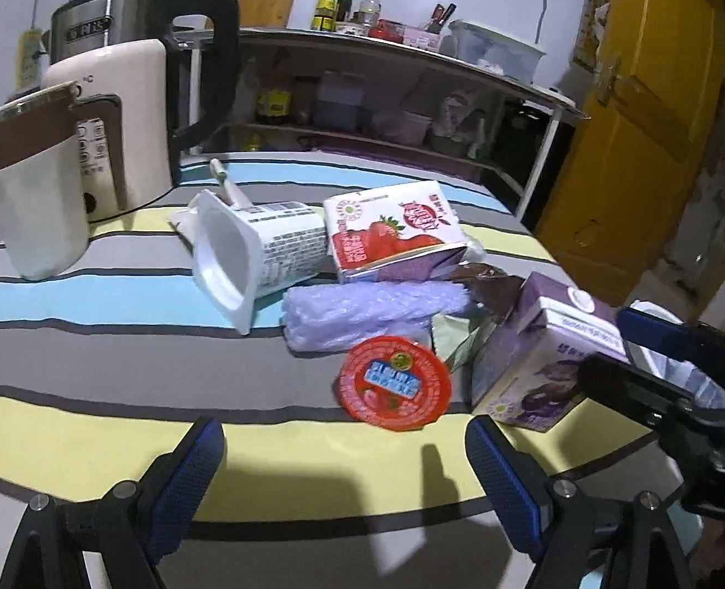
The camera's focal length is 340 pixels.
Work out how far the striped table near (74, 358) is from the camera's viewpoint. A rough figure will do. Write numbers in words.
five inches
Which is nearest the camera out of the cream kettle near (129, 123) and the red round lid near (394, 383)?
the red round lid
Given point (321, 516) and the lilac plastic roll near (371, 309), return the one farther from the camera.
the lilac plastic roll near (371, 309)
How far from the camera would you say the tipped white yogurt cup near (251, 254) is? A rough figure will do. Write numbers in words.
six inches
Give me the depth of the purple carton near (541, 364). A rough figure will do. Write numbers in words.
five inches
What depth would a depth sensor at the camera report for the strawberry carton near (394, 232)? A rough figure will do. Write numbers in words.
seven inches
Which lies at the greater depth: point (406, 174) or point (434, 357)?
point (406, 174)
